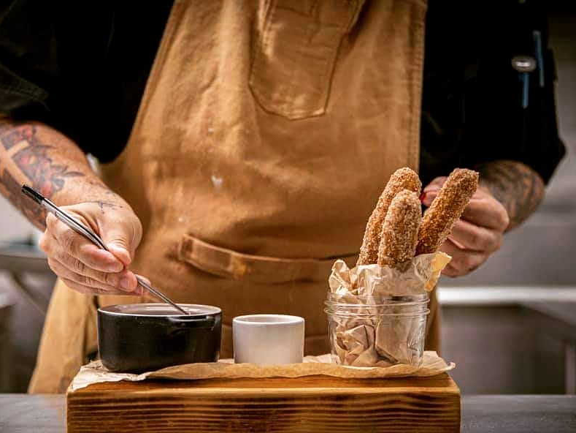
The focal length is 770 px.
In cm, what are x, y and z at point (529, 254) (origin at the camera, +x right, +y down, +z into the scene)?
(99, 16, 320)

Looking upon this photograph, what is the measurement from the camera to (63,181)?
119 centimetres

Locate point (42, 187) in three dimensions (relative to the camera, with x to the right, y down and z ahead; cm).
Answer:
(-39, -5, 121)

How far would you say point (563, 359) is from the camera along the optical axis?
8.24ft

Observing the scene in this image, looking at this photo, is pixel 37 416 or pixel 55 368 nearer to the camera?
pixel 37 416

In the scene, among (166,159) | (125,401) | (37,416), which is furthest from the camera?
(166,159)

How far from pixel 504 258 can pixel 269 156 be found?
216 centimetres

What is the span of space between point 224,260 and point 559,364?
5.73 ft

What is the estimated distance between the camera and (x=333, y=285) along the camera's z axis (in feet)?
3.05

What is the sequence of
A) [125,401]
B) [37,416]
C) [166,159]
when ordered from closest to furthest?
[125,401]
[37,416]
[166,159]

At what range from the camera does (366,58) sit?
4.31ft

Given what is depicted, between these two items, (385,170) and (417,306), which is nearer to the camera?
(417,306)

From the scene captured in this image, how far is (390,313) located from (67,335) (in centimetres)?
72

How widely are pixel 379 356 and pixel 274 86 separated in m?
0.55

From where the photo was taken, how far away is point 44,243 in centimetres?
100

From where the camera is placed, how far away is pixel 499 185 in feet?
4.72

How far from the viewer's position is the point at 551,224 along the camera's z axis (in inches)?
126

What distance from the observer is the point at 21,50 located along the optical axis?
1265 mm

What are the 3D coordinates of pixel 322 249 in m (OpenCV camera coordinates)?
(0.06, 0.06, 1.29)

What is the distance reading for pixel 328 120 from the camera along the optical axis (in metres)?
1.27

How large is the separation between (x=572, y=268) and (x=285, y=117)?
7.54 ft

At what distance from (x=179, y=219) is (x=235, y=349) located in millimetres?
379
